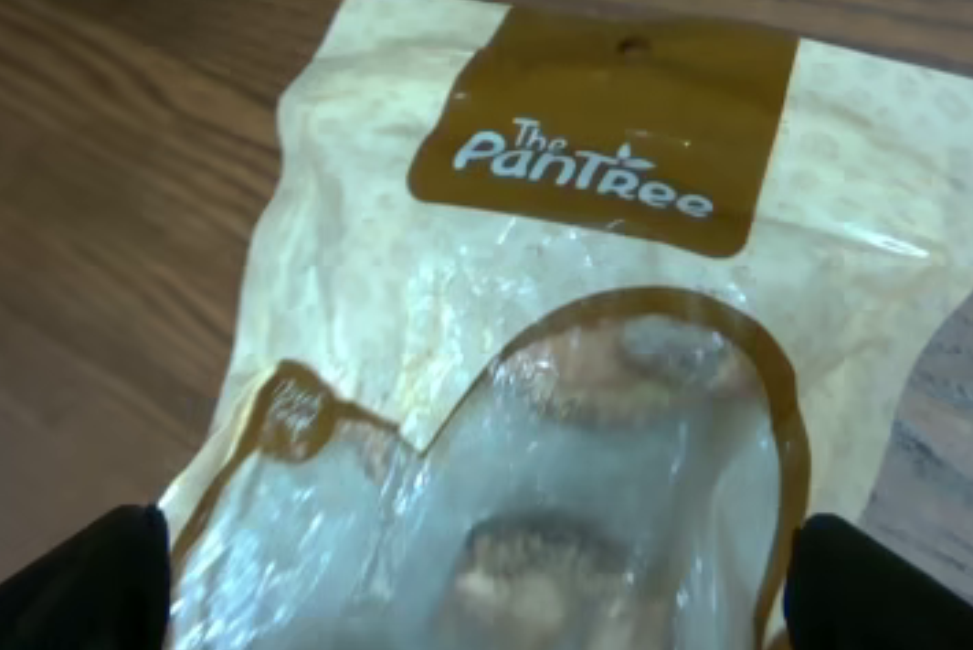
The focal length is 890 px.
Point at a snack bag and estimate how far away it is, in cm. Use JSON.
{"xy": [623, 242], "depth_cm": 16.7}
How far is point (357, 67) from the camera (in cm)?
21.1
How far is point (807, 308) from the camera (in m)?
0.16
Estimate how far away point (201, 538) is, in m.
0.18
